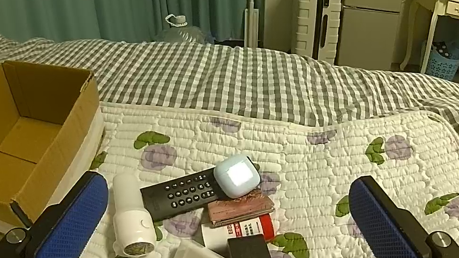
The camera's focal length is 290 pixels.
Since the brown wallet won't move, the white cylinder must go to the right in the image to meet it.
As the camera sees it, getting the red-and-white bottle at (239, 233) to the brown wallet at (242, 207) takes a move of 0 centimeters to the right, 2 centimeters up and 2 centimeters forward.
Sliding the brown wallet over to the suitcase at (316, 25) would move it in the image in this vertical direction: up.
